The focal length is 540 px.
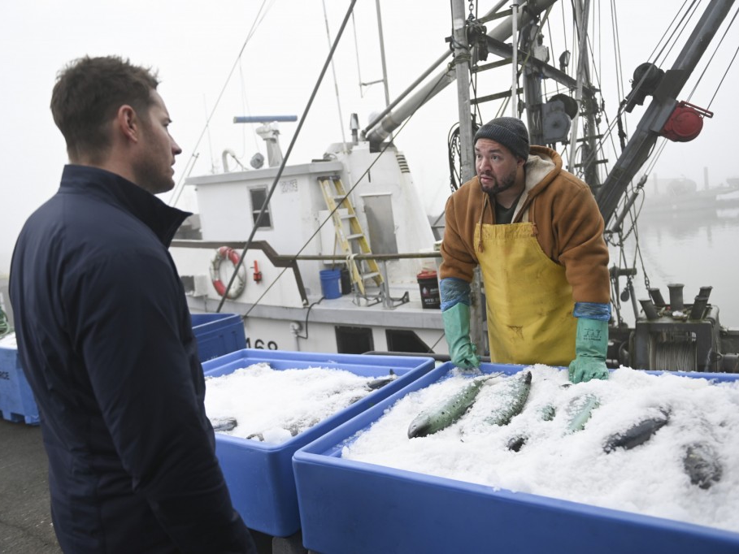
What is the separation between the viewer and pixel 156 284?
106 cm

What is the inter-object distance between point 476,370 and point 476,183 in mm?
900

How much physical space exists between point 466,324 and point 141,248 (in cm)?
179

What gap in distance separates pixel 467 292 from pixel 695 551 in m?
1.77

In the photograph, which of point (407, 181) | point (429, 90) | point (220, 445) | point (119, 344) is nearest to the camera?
point (119, 344)

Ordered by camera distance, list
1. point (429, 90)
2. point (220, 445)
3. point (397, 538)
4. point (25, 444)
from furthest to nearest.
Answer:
point (429, 90) → point (25, 444) → point (220, 445) → point (397, 538)

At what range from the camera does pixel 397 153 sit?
27.4 ft

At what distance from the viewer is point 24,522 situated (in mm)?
3332

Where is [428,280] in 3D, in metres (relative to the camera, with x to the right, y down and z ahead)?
(0.70, 0.04, 6.44)

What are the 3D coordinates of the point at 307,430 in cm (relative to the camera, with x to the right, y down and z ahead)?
(-19, 48, 171)

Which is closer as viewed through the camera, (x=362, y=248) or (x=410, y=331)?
(x=410, y=331)

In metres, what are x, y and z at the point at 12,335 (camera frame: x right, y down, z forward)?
(-3.60, 0.60, 5.48)

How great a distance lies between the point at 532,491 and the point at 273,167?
785cm

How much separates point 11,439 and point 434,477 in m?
4.85

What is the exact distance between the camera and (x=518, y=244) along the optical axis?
2.45 m

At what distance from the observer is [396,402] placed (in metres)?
1.98

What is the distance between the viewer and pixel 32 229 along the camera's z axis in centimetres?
119

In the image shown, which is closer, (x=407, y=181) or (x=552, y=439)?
(x=552, y=439)

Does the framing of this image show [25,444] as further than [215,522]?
Yes

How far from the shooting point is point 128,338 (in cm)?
102

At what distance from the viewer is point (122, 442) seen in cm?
103

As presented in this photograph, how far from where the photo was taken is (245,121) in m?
9.35

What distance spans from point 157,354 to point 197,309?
8.41 meters
